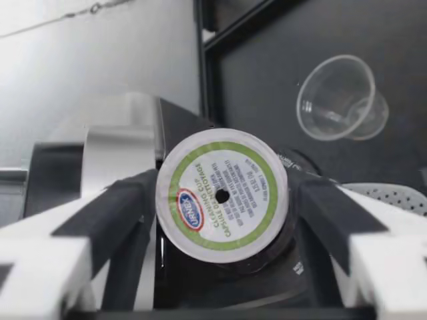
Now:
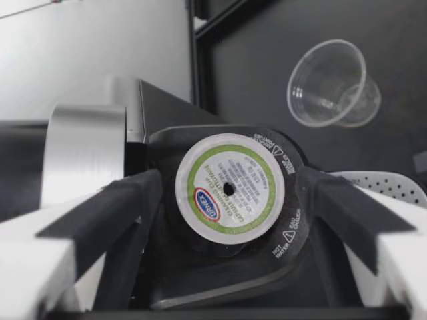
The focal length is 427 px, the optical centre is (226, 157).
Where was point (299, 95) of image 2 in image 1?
[309, 109]
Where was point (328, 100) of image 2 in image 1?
[337, 114]
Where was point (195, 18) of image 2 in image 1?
[203, 30]
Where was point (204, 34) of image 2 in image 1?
[212, 46]
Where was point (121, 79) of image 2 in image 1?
[140, 97]
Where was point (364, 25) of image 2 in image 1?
[372, 40]
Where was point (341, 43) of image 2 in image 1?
[350, 58]
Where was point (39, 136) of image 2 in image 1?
[76, 157]
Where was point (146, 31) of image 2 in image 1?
[156, 43]
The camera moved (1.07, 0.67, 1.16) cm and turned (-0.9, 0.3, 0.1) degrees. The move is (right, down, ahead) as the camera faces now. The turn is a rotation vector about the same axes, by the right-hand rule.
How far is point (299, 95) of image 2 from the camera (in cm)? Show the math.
Same point in image 1: (309, 109)
Lens distortion: small
Corrected for the turn = (309, 109) rotated by (0.9, -0.3, -0.1) degrees = (307, 102)
Disparity in x = 307 − 299 = 8 px, too small to triangulate
Estimated depth ≈ 50.4 cm
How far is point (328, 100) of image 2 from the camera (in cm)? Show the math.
Same point in image 1: (337, 114)
Lens distortion: small
Corrected for the turn = (337, 114) rotated by (0.9, -0.3, -0.1) degrees = (335, 107)
Disparity in x = 335 − 328 = 7 px, too small to triangulate
Estimated depth ≈ 52.7 cm
